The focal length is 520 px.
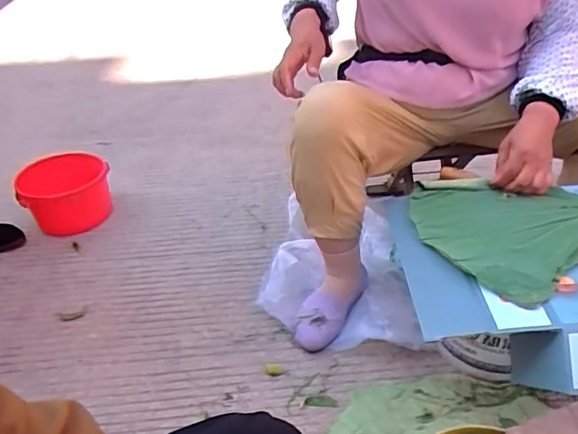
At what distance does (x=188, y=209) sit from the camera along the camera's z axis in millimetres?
1429

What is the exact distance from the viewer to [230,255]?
49.55 inches

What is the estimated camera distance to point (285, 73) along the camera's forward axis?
942 mm

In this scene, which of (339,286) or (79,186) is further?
(79,186)

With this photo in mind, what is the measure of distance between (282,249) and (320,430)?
1.356 ft

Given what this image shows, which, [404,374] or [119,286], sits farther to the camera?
[119,286]

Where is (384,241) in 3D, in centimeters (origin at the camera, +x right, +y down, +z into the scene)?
(22.5, 5.8, 121.5)

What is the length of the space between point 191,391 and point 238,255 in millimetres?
390

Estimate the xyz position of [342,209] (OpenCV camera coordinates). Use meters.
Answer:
(0.096, -0.012, 0.924)

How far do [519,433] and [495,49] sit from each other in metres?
0.781

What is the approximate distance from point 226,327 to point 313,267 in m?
0.258

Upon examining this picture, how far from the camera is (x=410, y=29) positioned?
103.8 centimetres

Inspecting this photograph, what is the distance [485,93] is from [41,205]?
105.4 cm

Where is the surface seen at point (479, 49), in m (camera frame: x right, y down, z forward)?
(0.368, -0.321, 1.011)

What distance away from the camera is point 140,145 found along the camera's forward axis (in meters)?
1.722

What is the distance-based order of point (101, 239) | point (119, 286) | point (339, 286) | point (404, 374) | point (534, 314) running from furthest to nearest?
point (101, 239)
point (119, 286)
point (339, 286)
point (404, 374)
point (534, 314)

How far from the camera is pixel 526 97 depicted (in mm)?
947

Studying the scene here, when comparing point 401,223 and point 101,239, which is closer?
point 401,223

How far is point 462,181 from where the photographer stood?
0.936 metres

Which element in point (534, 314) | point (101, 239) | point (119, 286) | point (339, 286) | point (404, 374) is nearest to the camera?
point (534, 314)

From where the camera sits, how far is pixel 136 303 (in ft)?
3.728

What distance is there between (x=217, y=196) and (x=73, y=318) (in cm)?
53.0

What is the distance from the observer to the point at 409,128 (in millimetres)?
1022
